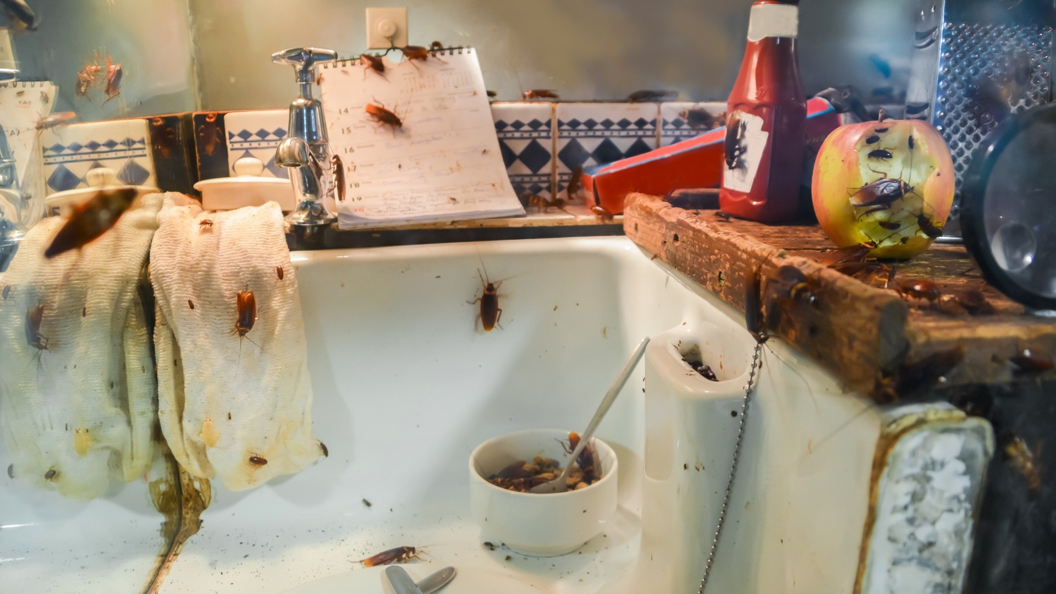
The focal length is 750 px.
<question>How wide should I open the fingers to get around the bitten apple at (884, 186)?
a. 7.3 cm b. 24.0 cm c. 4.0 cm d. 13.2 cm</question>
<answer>a.</answer>
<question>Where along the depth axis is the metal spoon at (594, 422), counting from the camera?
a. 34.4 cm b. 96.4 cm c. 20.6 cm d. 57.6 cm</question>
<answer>d.</answer>
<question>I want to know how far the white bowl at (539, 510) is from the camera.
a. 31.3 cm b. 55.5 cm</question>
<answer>b.</answer>
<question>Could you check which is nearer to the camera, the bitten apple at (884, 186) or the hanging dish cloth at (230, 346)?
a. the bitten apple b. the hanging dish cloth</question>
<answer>a.</answer>
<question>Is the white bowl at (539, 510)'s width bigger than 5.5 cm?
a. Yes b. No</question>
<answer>a.</answer>
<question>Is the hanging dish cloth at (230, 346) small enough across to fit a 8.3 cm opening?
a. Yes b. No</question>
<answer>b.</answer>
